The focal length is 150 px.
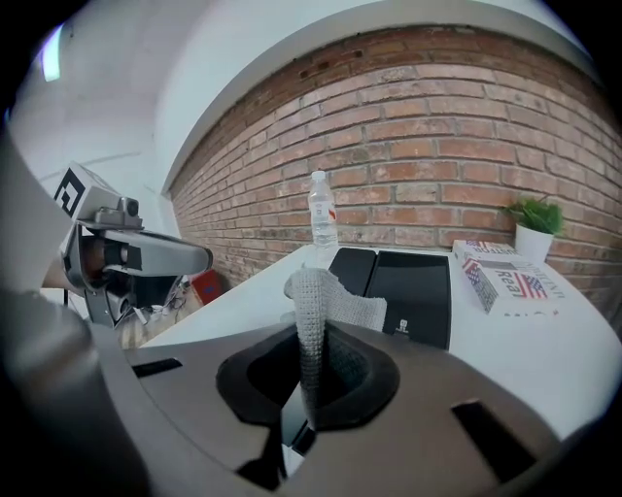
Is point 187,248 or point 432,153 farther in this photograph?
point 432,153

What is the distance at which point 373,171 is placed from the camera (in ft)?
1.187

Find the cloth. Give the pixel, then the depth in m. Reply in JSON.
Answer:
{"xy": [314, 303], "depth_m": 0.085}

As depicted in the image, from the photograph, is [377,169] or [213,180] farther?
[213,180]

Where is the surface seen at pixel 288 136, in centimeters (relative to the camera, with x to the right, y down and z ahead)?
(-8.7, -40.1, 45.0)

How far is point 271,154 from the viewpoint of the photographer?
0.511m

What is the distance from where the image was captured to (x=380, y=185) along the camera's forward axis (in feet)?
1.204

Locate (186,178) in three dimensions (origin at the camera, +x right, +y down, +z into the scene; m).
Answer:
(-1.189, -0.656, 1.053)

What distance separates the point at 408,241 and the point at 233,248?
37.20 inches

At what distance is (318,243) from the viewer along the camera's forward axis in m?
0.379

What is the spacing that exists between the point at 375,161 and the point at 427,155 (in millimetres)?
137

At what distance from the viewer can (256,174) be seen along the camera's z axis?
0.585 meters

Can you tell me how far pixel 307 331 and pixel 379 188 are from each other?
407 millimetres

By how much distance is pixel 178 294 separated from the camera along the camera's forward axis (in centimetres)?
172.8

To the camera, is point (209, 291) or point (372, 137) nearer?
point (372, 137)

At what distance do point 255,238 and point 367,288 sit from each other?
0.704 m

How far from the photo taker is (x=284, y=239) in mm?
623

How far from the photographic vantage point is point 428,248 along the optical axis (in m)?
0.350
